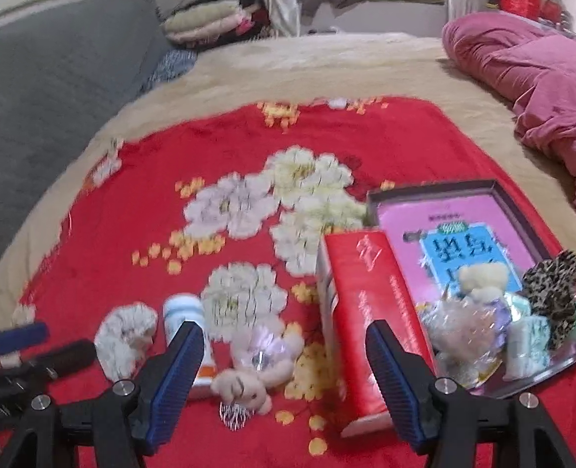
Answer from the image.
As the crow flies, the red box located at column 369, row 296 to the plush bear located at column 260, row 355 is 4.6 in.
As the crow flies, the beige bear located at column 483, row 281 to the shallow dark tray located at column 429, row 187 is 7.5 in.
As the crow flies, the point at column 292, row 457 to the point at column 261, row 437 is 1.3 in.
